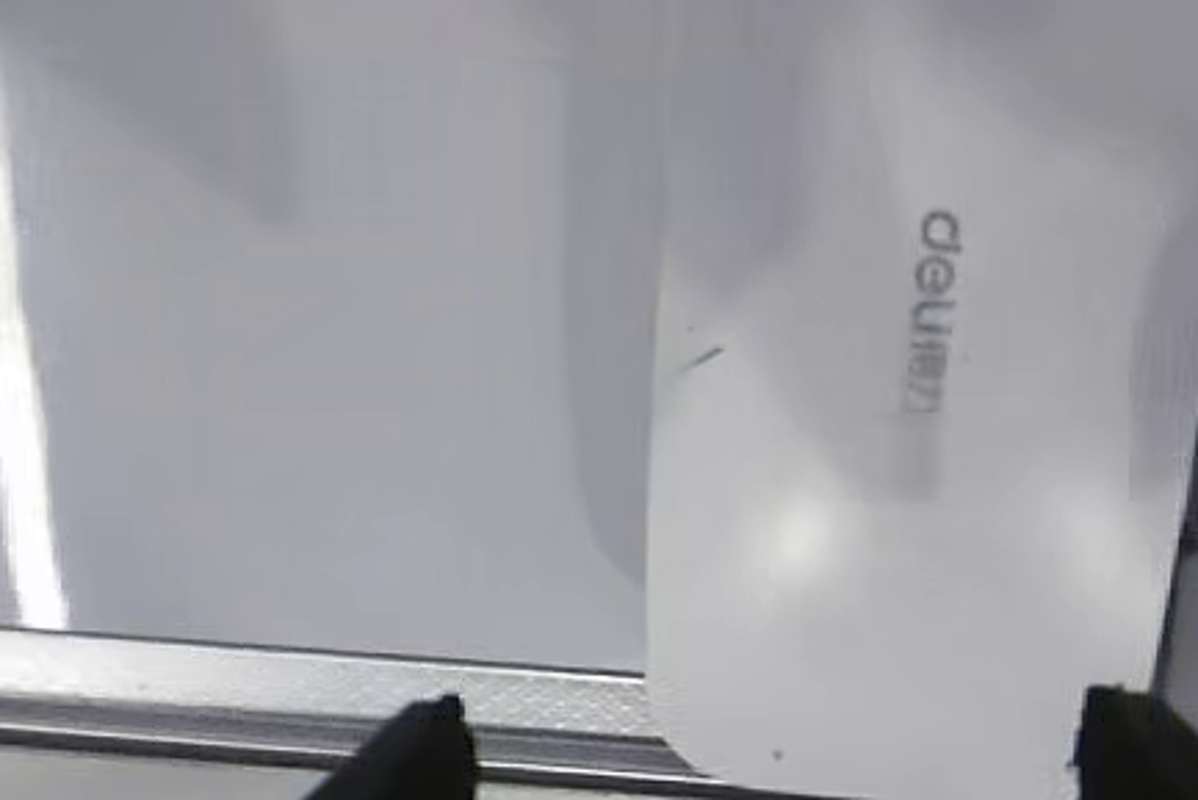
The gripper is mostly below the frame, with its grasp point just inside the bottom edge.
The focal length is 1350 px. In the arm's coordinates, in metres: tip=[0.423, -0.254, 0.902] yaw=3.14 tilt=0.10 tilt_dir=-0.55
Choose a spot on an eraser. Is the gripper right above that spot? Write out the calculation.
Eraser: pixel (914, 405)
Spot straight below the gripper: (791, 563)
Gap right in the image ≈ 0.014 m
Gap up in the image ≈ 0.020 m
Image right, in the arm's axes = (cos(yaw), sin(yaw)) = (cos(3.14), sin(3.14)) = (-1.000, 0.002)
Image up, in the arm's axes = (-sin(yaw), cos(yaw)) = (-0.002, -1.000)
Move = gap right × image right + gap up × image up = 0.014 × (-1.000, 0.002) + 0.020 × (-0.002, -1.000) = (-0.014, -0.020) m
Target = tip + move = (0.423, -0.254) + (-0.014, -0.020) = (0.409, -0.274) m
Length of the move = √((-0.014)² + (-0.020)²) = 0.024 m
Lined up (within 0.02 m)? 0.024 ≥ 0.02, so no
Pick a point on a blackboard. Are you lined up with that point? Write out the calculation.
Blackboard: pixel (275, 294)
Spot straight below the gripper: (791, 563)
Gap right in the image ≈ -0.075 m
Gap up in the image ≈ 0.023 m
Image right, in the arm's axes = (cos(yaw), sin(yaw)) = (cos(3.14), sin(3.14)) = (-1.000, 0.002)
Image up, in the arm's axes = (-sin(yaw), cos(yaw)) = (-0.002, -1.000)
Move = gap right × image right + gap up × image up = -0.075 × (-1.000, 0.002) + 0.023 × (-0.002, -1.000) = (0.075, -0.023) m
Target = tip + move = (0.423, -0.254) + (0.075, -0.023) = (0.498, -0.277) m
Length of the move = √(0.075² + (-0.023)²) = 0.078 m
Lined up (within 0.02 m)? 0.078 ≥ 0.02, so no
